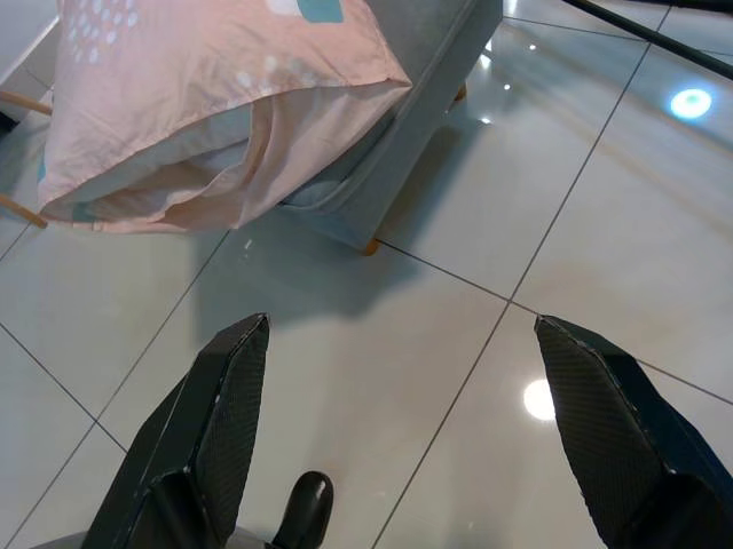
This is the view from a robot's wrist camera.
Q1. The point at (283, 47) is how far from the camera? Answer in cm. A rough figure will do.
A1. The depth is 43 cm.

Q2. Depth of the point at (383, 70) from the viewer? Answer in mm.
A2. The depth is 445 mm.

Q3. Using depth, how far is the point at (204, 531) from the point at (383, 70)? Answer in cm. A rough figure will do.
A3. 44 cm or so.

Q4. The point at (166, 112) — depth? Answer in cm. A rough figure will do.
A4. About 45 cm.

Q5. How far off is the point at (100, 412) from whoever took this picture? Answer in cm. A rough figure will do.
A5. Roughly 96 cm.

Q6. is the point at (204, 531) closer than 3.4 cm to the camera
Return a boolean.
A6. false

